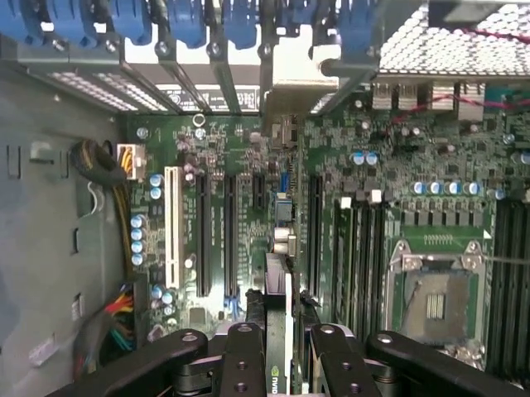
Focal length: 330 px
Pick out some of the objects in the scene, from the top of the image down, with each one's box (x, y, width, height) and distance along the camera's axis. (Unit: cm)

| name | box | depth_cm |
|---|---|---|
| blue plastic clip | [109, 0, 43, 45] | 11.3 |
| blue plastic clip | [46, 0, 52, 49] | 11.3 |
| blue plastic clip | [166, 0, 40, 49] | 11.4 |
| blue plastic clip | [223, 0, 35, 50] | 11.5 |
| blue plastic clip | [337, 0, 38, 55] | 11.4 |
| blue capacitor | [350, 151, 15, 14] | 23.0 |
| blue capacitor | [365, 152, 13, 13] | 23.0 |
| white PCI slot | [164, 167, 20, 122] | 22.9 |
| blue capacitor | [149, 174, 14, 14] | 23.1 |
| black RAM slot | [196, 175, 15, 122] | 23.0 |
| black PCIe slot | [224, 175, 14, 123] | 23.9 |
| black PCIe slot | [307, 175, 16, 122] | 23.4 |
| black RAM slot | [252, 175, 14, 35] | 23.1 |
| blue capacitor | [429, 182, 13, 12] | 23.4 |
| blue capacitor | [150, 188, 12, 12] | 23.1 |
| blue capacitor | [131, 228, 12, 13] | 23.1 |
| blue capacitor | [131, 241, 12, 13] | 23.2 |
| blue capacitor | [132, 253, 12, 13] | 23.3 |
| blue capacitor | [151, 285, 12, 14] | 23.6 |

